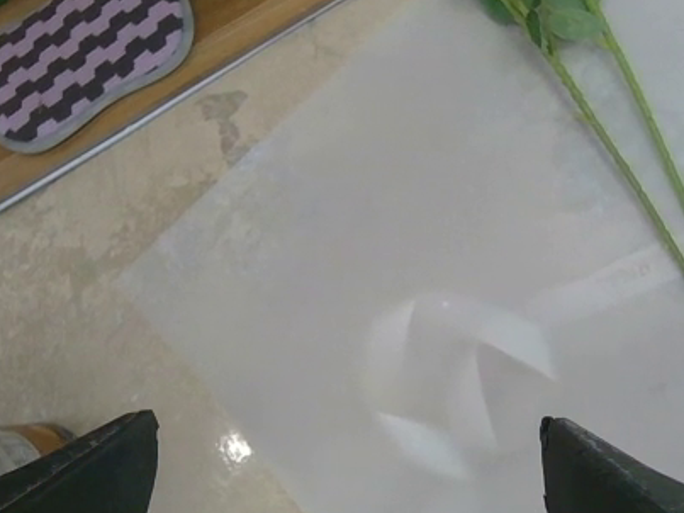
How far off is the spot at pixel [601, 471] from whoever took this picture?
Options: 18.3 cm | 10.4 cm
10.4 cm
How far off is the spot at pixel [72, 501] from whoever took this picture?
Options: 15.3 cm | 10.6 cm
10.6 cm
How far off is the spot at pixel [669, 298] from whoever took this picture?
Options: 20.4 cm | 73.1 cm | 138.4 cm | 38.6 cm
38.6 cm
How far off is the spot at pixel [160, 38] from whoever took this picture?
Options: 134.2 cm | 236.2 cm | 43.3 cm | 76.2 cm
43.3 cm
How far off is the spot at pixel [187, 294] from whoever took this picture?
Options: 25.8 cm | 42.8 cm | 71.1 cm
42.8 cm
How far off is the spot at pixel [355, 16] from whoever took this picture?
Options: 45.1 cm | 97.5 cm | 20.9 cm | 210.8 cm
45.1 cm
